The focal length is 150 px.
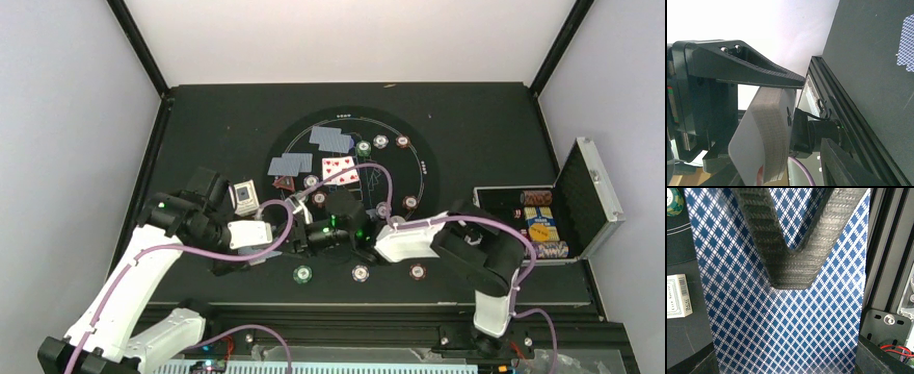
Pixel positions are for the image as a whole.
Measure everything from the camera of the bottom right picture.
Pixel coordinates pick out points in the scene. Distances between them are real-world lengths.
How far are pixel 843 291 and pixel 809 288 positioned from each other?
0.015 metres

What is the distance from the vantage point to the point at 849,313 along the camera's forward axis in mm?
66

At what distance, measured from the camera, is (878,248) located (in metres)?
0.223

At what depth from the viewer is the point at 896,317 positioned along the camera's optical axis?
0.733 ft

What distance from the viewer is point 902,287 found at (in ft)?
0.745

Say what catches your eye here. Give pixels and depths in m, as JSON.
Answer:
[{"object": "black rail", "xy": [882, 265], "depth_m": 0.226}]

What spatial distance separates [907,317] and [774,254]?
0.841 ft

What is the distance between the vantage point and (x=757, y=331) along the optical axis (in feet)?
0.206

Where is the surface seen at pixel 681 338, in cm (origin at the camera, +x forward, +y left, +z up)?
(25.2, 18.4, -9.5)

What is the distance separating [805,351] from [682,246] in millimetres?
257

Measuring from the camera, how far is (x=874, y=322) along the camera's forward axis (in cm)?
22.5

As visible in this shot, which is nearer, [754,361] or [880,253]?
[754,361]

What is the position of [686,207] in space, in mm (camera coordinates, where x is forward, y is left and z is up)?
(225, 157, 111)

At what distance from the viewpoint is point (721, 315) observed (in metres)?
0.060

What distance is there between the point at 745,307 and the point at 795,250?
30 mm

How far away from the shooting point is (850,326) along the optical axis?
68 millimetres

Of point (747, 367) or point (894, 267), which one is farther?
point (894, 267)

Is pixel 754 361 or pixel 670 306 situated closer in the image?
pixel 754 361
